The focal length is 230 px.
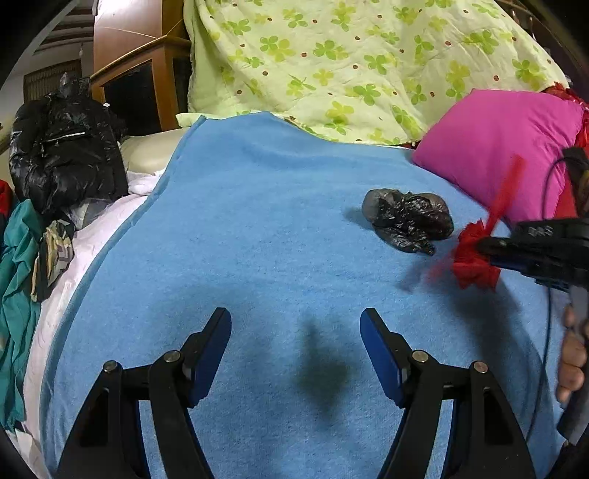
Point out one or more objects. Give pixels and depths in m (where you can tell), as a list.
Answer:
- pink pillow [496,147]
- shiny black jacket [62,147]
- crumpled black plastic bag [408,219]: 0.219 m
- green flowery quilt [350,66]: 0.617 m

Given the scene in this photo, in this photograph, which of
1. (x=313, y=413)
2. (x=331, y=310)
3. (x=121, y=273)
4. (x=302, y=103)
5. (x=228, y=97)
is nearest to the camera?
(x=313, y=413)

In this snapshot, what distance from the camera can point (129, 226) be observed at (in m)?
0.292

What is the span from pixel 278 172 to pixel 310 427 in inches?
15.07

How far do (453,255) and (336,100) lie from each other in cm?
66.7

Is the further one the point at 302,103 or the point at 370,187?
the point at 302,103

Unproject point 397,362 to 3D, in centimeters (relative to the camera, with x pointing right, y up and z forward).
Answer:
(3.8, -4.1, 7.0)

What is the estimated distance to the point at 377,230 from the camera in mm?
255

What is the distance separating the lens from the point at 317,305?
0.618 feet

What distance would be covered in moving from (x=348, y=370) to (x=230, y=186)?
33.1 centimetres

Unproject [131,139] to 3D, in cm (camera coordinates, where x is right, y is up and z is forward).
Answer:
(-56.0, 39.2, 55.8)

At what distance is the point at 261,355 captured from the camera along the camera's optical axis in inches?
6.06

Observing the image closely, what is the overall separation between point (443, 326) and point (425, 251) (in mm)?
95

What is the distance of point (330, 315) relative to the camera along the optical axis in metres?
0.180

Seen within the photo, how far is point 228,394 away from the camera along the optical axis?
129mm

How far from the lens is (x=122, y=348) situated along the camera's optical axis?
0.147m

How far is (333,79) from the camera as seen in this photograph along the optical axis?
2.104ft

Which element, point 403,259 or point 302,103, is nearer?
point 403,259
